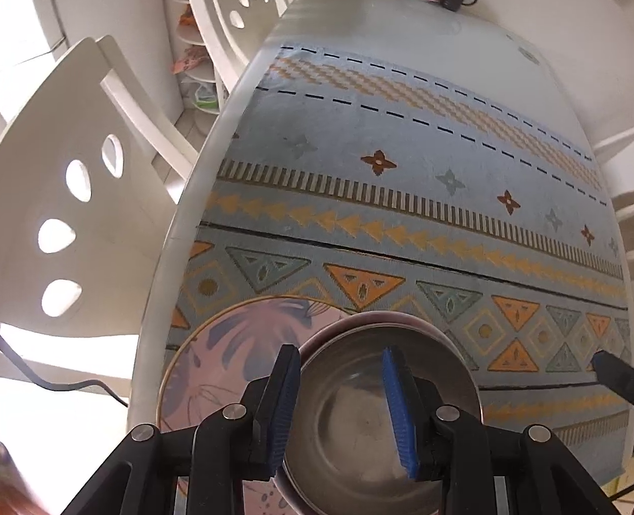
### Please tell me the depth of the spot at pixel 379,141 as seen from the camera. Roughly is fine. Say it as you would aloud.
fifteen inches

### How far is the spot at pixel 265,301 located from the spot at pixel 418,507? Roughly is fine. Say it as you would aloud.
seven inches

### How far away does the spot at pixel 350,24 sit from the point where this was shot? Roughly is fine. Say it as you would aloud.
nineteen inches

